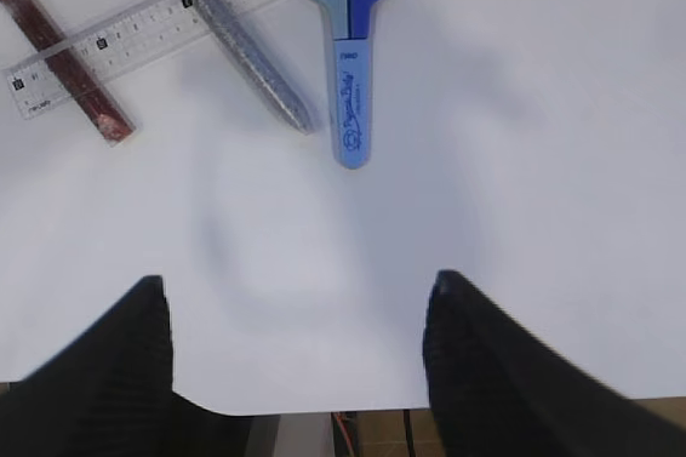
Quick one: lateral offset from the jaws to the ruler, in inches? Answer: left by 2.7 inches
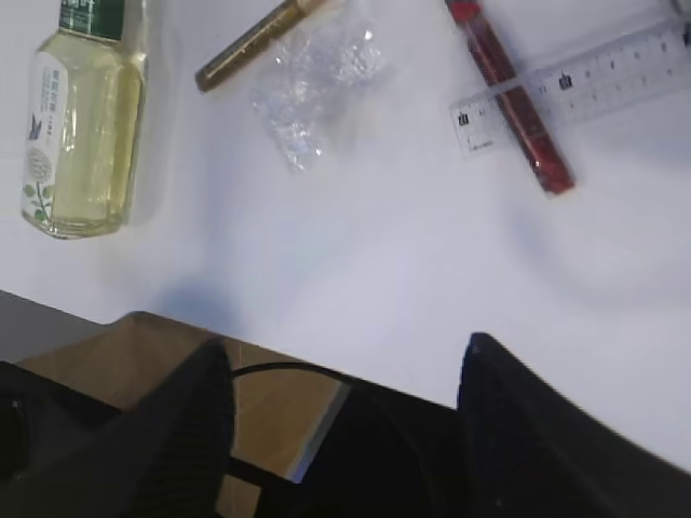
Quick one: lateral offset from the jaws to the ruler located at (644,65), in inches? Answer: right by 5.2 inches
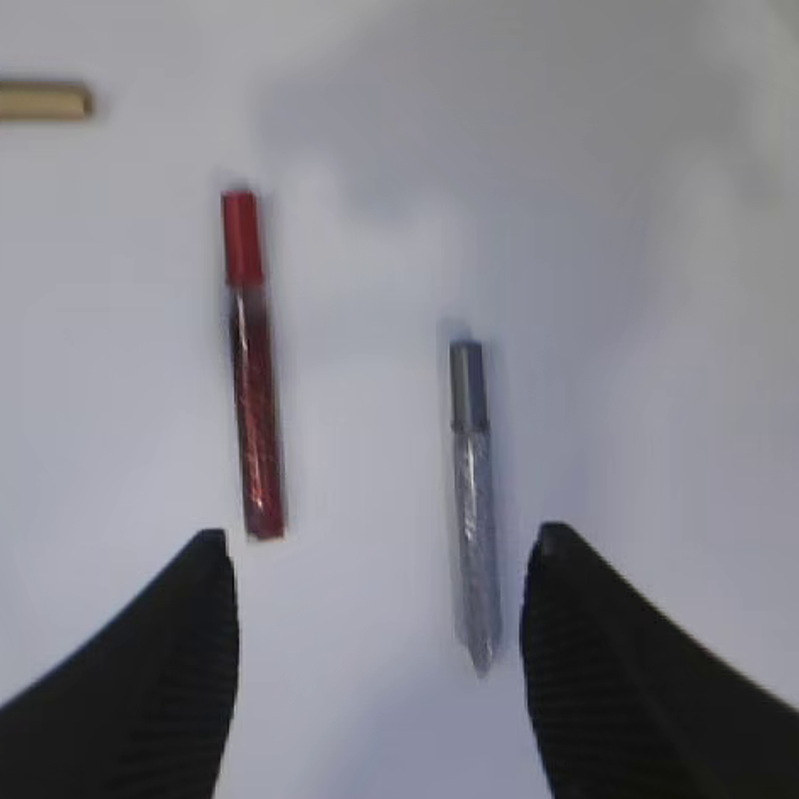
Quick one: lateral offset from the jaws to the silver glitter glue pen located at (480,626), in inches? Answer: right by 1.6 inches
